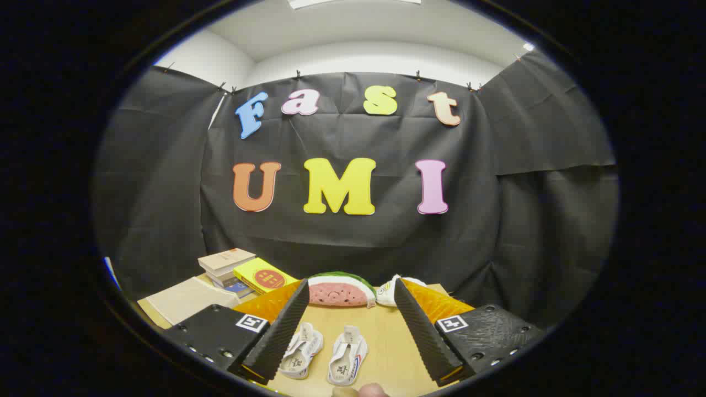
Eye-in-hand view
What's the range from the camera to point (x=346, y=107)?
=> Approx. 85.5 cm
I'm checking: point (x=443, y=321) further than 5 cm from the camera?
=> Yes
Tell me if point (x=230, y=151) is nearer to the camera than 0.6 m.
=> No
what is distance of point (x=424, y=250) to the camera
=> Approx. 81.8 cm
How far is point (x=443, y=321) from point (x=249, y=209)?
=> Approx. 103.3 cm
